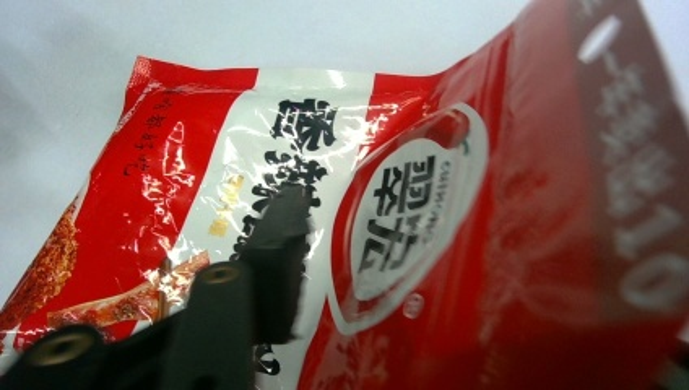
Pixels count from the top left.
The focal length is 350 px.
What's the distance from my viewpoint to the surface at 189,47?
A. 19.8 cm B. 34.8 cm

A.

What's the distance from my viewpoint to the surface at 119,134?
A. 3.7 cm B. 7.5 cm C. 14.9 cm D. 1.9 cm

C.

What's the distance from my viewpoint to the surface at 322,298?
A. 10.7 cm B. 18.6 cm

A.

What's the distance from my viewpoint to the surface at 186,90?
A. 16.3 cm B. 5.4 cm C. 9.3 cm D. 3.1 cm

A.

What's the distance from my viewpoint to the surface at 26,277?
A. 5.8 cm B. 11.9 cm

B.

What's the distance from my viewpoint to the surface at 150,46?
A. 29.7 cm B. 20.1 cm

B.

